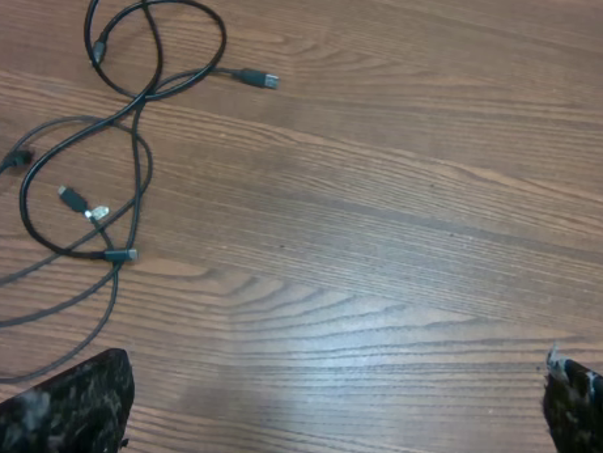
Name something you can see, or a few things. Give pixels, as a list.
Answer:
- cables [140,106]

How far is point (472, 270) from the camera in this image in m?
0.40

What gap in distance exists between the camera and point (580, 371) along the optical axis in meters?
0.08

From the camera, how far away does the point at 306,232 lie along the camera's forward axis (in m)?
0.41

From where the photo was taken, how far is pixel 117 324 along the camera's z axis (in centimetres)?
37.4

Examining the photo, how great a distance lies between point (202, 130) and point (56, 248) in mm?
170

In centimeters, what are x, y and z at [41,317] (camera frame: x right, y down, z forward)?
(-21.4, 7.6, 37.4)

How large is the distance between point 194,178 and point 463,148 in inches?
11.27

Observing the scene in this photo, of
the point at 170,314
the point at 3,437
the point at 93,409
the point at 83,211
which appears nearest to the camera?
the point at 3,437

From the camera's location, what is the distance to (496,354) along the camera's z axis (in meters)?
0.38

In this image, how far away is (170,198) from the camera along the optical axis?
0.42 meters

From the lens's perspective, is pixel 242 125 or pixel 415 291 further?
pixel 242 125

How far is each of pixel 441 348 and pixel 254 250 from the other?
194mm

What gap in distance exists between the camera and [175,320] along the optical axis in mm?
377

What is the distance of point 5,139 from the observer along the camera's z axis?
0.43 metres

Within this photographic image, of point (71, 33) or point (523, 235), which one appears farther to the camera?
point (71, 33)

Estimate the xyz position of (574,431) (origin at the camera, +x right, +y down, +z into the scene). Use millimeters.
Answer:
(55, 41, 80)

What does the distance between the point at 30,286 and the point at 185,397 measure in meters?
0.16
